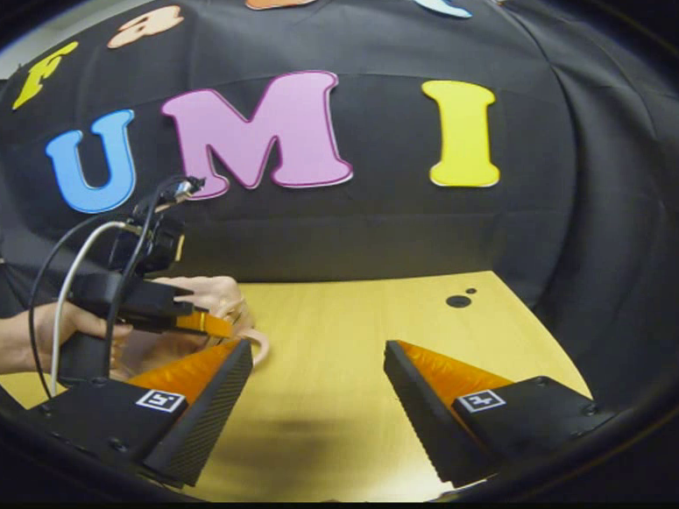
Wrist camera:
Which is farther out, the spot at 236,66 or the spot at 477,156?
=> the spot at 477,156
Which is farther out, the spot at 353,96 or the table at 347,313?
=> the table at 347,313
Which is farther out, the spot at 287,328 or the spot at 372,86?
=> the spot at 287,328
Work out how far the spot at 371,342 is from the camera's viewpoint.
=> 43.6 cm
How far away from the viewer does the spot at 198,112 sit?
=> 37.4 cm
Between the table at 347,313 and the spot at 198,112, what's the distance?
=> 54.2 cm
